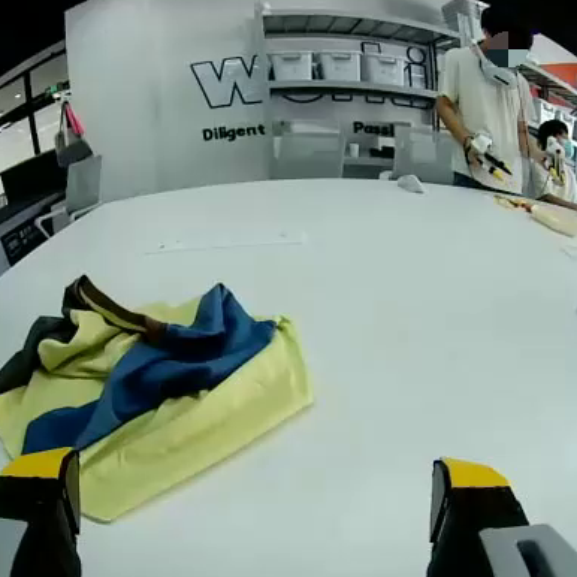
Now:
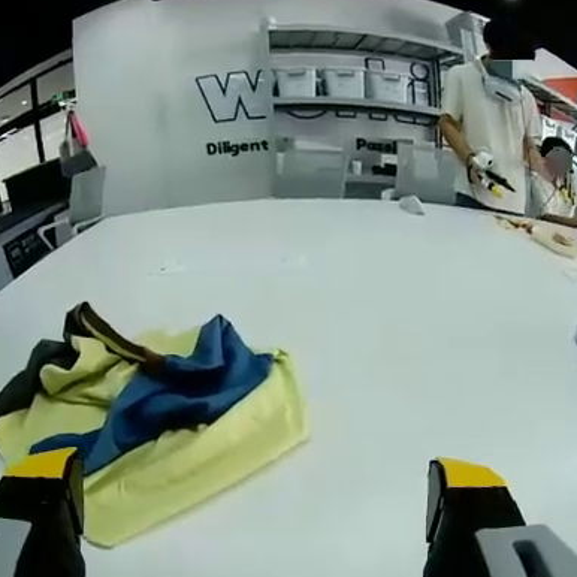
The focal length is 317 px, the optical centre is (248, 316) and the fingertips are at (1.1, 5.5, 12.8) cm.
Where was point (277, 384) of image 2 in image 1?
[280, 349]
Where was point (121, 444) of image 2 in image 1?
[121, 414]
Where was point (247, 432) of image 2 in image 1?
[250, 397]
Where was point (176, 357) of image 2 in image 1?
[177, 326]
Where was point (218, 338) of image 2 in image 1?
[219, 306]
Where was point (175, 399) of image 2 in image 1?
[176, 366]
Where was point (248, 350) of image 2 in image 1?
[250, 318]
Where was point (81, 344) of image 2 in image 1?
[80, 318]
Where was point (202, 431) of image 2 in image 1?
[203, 397]
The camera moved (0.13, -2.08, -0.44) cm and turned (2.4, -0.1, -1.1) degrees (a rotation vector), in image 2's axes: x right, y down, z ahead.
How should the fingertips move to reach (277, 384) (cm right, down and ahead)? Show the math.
Same point in image 1: (280, 349)
Lens distortion: small
With the camera's turn undone = (280, 349) rotated by (-2.4, 0.1, 1.1) degrees = (280, 363)
Shift in y = 363 - 384 = -21 px
Pixels from centre = 363 - 316 = 47 px
Depth = (focal length * move down - pixels from centre * move ahead) / shift = (317 * (-2.08) - 47 * (-0.44)) / (-21) = (-659.36 - (-20.68)) / (-21) = -638.68 / (-21) = 30.4 cm
Right of the camera ≈ 2.8 cm
Down from the camera ≈ 6.7 cm
From the fingertips = (right, down, depth) - fingertips = (2.8, 6.7, 30.4) - (1.1, 5.5, 12.8) = (1.7, 1.2, 17.6) cm
Would the fingertips close on that exact spot? no
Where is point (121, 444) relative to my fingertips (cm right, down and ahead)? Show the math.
Same point in image 1: (121, 414)
Lens distortion: too large to triangulate
Depth ≈ 23.3 cm
Right of the camera ≈ -10.5 cm
Down from the camera ≈ 10.7 cm
From the fingertips = (right, down, depth) - fingertips = (-10.5, 10.7, 23.3) - (1.1, 5.5, 12.8) = (-11.6, 5.2, 10.5) cm
Would the fingertips close on that exact spot? no
